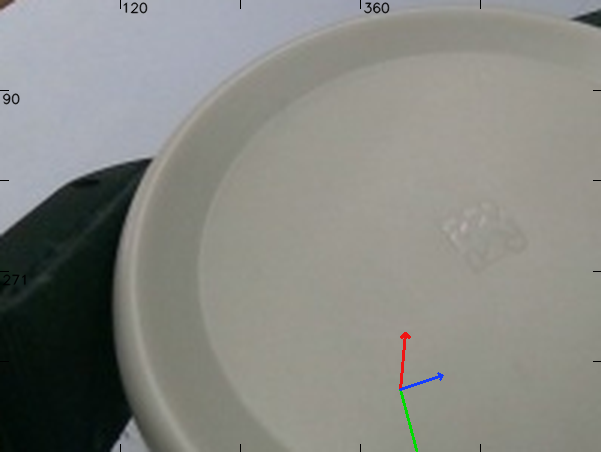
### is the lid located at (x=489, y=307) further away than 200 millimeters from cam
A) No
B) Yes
A)

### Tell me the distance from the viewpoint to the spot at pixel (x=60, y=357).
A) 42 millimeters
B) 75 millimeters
B)

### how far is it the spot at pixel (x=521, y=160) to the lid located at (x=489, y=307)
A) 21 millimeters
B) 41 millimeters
A)

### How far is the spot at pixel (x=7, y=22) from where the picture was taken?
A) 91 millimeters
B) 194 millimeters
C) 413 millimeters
C)

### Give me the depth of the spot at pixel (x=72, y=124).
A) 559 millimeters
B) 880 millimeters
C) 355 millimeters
C)

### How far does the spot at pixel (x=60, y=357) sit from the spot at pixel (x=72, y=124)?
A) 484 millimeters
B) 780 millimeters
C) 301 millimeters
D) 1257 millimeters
C)

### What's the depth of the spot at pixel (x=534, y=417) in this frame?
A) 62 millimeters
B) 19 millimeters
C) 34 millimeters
A)

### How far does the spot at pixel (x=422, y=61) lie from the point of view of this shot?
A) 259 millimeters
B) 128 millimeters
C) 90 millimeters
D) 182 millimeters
C)

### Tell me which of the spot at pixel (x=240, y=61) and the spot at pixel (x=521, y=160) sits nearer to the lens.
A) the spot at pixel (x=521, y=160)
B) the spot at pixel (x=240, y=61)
A)

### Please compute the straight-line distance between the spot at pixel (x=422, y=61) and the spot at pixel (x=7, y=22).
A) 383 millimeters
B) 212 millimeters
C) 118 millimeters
A)

